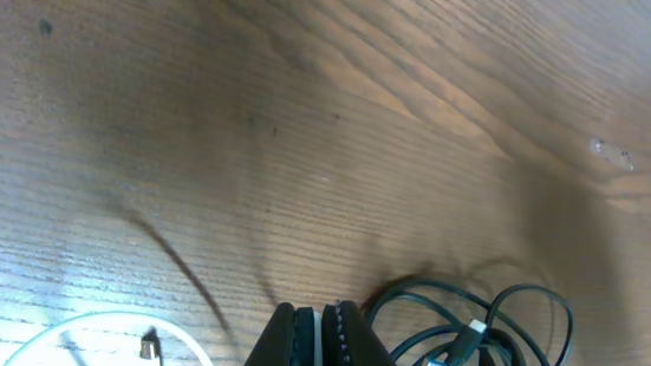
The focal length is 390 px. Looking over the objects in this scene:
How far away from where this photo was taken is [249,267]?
7.72 inches

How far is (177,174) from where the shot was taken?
0.579ft

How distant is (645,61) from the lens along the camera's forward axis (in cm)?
38.0

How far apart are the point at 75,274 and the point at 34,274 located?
1.4 centimetres

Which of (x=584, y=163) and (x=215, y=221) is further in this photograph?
(x=584, y=163)

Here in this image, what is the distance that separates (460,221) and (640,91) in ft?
0.882

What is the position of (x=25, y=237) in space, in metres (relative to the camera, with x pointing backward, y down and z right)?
(-0.149, 0.022, -0.121)

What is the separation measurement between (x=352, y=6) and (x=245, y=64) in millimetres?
74

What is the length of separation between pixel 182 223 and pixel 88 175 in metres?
0.045

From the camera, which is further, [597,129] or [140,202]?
[597,129]

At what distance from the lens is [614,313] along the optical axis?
1.254 ft

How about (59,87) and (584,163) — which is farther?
(584,163)

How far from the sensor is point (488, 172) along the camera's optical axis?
27.9 cm

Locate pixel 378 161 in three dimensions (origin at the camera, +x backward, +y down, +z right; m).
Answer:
(-0.231, -0.013, 0.032)

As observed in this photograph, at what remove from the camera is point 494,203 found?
28.5 cm

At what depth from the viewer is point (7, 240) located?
14.7 cm

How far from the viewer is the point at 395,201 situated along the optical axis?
9.43 inches
